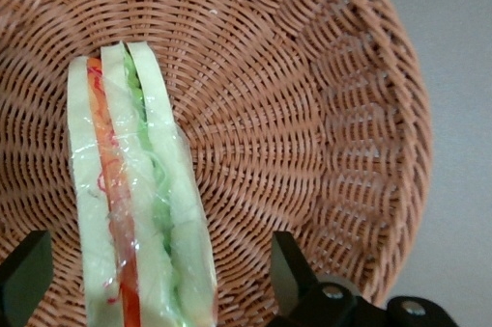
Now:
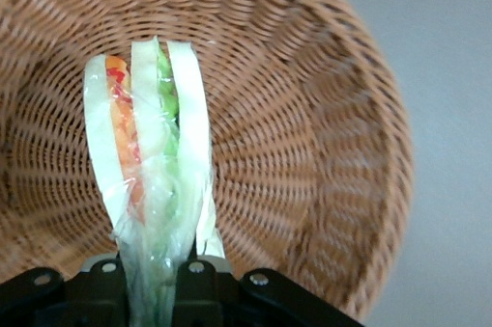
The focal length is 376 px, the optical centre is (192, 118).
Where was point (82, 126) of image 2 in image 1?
[64, 101]
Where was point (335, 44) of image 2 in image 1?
[353, 17]
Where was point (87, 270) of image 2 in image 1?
on the gripper
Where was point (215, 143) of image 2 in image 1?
[211, 123]
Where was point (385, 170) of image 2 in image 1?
[400, 162]
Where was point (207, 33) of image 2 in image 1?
[209, 1]
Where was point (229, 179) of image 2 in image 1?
[225, 165]
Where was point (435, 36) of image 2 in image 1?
[458, 20]
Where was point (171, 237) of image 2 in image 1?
moved
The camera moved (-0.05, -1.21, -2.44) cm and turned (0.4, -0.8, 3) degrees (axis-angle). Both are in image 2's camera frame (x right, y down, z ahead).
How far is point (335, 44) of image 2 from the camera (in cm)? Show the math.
Match in image 1: (353, 17)
Lens distortion: small
With the camera's turn undone = (353, 17) rotated by (-0.4, 0.8, -3) degrees = (353, 11)
Disparity in y = 11 - 44 = -33 px
Pixels from centre = 11 - 118 = -107 px
Depth = (focal length * move down - pixels from centre * move ahead) / disparity = (376 * (-1.21) - (-107) * (-2.44)) / (-33) = (-454.96 - 261.08) / (-33) = -716.04 / (-33) = 21.7 cm
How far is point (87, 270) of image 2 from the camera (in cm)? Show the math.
Match in image 1: it moves with the camera, so can't triangulate
Estimated depth ≈ 11.9 cm
